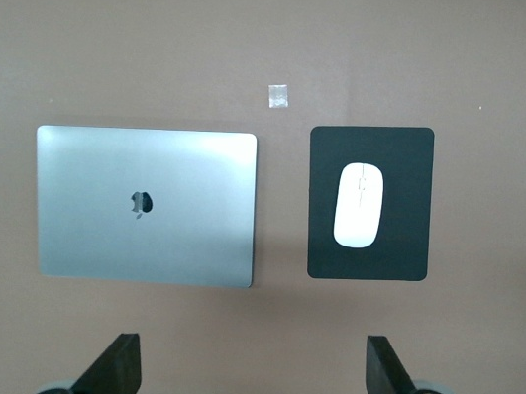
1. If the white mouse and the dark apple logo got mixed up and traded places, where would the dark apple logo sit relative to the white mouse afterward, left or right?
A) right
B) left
A
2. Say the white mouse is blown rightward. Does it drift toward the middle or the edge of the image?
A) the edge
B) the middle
A
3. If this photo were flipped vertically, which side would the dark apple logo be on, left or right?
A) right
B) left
B
